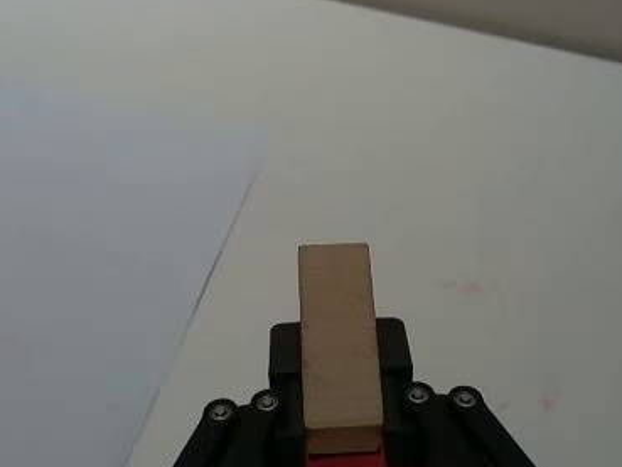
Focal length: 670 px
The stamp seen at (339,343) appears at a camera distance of 0.16 metres.
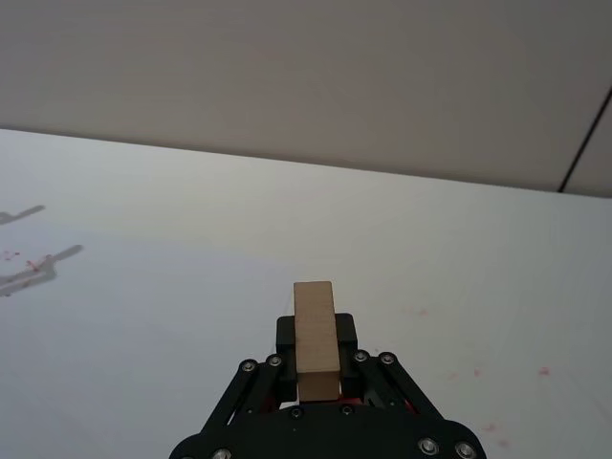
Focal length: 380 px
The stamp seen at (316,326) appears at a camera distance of 0.16 metres.
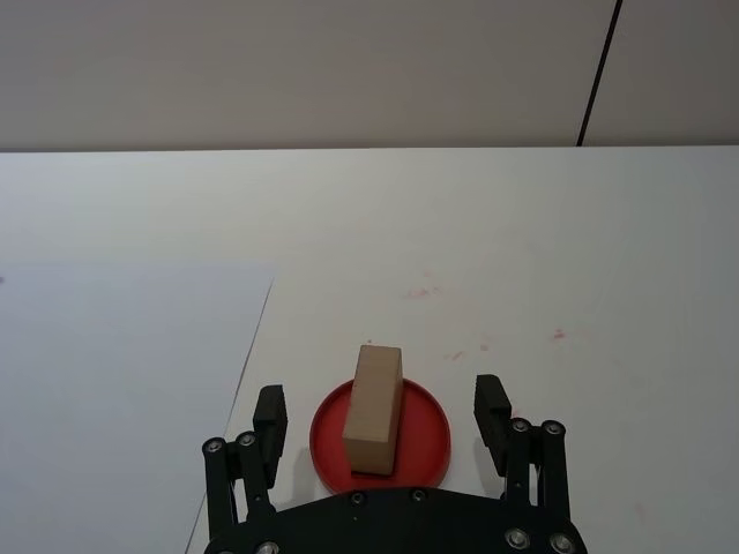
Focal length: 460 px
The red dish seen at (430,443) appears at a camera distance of 0.21 metres.
